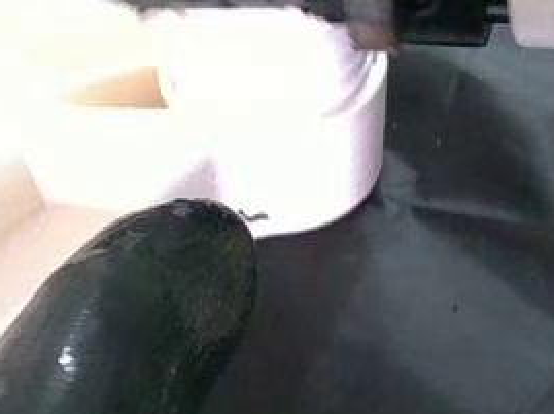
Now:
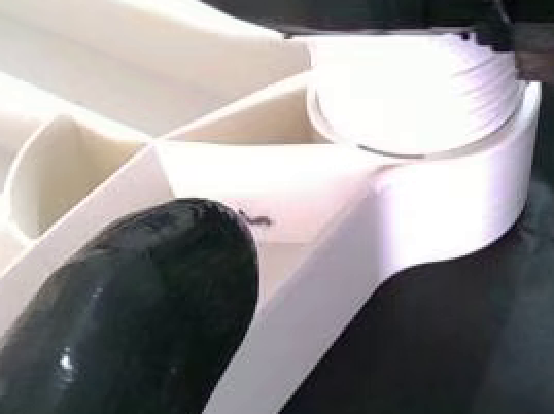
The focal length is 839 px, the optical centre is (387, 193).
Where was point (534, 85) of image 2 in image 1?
[380, 58]
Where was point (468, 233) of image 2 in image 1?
[325, 197]
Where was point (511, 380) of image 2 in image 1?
[355, 334]
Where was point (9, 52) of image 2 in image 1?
out of view
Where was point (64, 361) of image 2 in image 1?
on the gripper
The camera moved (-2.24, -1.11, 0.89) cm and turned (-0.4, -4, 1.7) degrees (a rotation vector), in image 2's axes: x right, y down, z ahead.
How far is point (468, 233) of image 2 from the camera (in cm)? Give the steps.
Same point in image 1: (325, 197)
Lens distortion: small
Without the rotation = (325, 197) rotated by (0.4, 4, -1.7) degrees = (384, 192)
Disparity in x = 384 - 468 = -84 px
Pixels from centre = 384 - 387 = -3 px
Depth = (focal length · move right - pixels from centre · move ahead) / disparity = (839 · (-2.24) - (-3) · 0.89) / (-84) = (-1879.36 - (-2.67)) / (-84) = -1876.69 / (-84) = 22.3 cm
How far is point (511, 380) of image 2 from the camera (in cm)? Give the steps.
Same point in image 1: (355, 334)
Lens distortion: small
Without the rotation = (355, 334) rotated by (0.4, 4, -1.7) degrees = (418, 328)
Disparity in x = 418 - 511 = -93 px
Pixels from centre = 418 - 387 = 31 px
Depth = (focal length · move right - pixels from centre · move ahead) / disparity = (839 · (-2.24) - 31 · 0.89) / (-93) = (-1879.36 - 27.59) / (-93) = -1906.95 / (-93) = 20.5 cm
